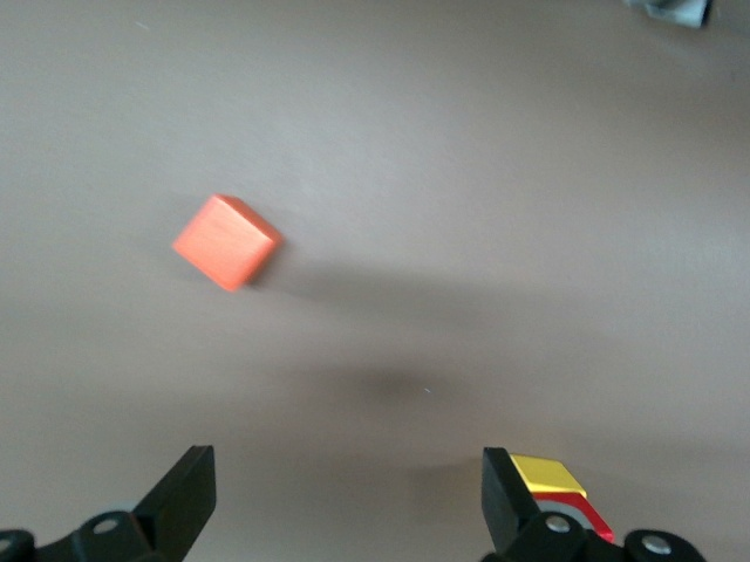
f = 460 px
Judging by eye, the orange-red cube at (227, 241) is 0.316 meters from the camera.
To line up with the orange-red cube at (227, 241), the gripper must shift left.
Pointing the TCP at the orange-red cube at (227, 241) means moving it in the image up.
